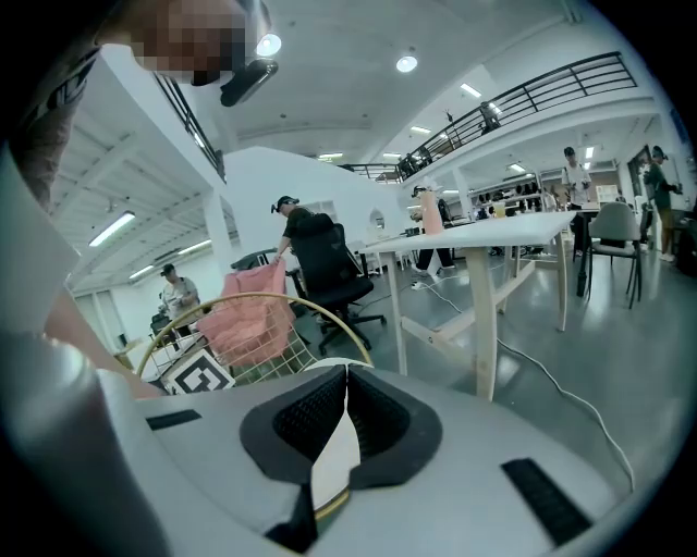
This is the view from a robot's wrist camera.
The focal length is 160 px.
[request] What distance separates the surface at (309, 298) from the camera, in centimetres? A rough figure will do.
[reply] 122 cm
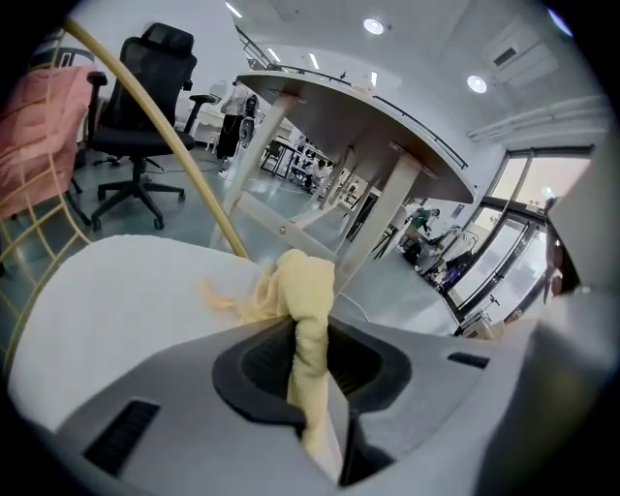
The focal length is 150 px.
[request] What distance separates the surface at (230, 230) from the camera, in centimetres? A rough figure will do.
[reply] 14 cm
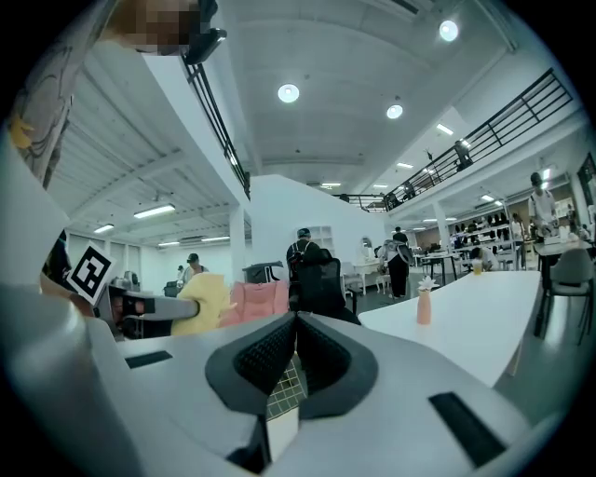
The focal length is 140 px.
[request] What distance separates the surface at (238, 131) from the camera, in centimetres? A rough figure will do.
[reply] 342 cm
